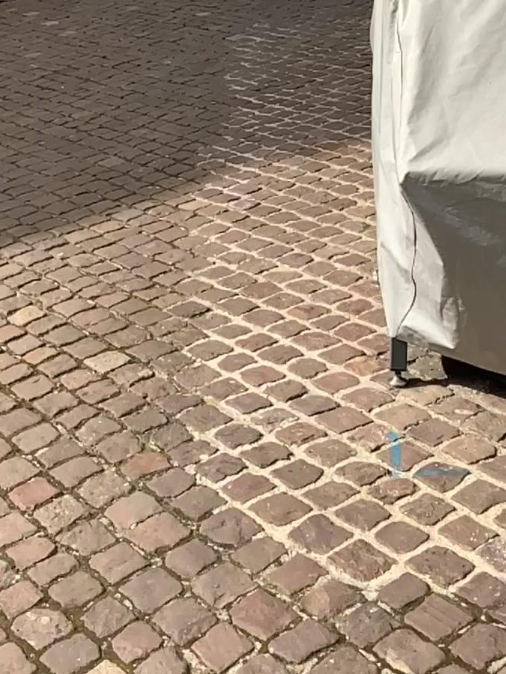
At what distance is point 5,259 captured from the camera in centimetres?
392

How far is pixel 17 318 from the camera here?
349cm

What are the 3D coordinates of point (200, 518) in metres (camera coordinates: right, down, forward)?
(-0.11, 0.36, 2.56)

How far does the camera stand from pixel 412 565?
2368 mm

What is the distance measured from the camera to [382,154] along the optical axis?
102 inches

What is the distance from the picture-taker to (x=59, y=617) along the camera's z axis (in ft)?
7.61

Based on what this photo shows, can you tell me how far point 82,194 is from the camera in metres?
4.44

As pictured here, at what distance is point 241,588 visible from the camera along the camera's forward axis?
7.71 feet

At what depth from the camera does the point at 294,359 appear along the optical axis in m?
3.14

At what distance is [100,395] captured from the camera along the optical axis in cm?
306
